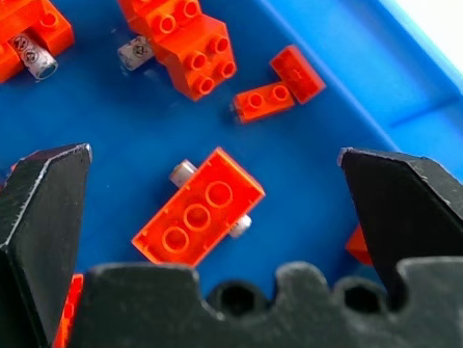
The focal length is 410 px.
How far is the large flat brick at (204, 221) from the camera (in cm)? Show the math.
True span ≈ 2.9 cm
Edges: (174, 194), (222, 238)
Span in the image = sqrt((222 - 174)^2 + (238 - 194)^2) = 65 px
Distance from the camera = focal length * true span / span in the image = 410 * 2.9 / 65 = 18.3 cm
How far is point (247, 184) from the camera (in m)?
0.191
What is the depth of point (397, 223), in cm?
7.8
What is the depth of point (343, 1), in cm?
20.0
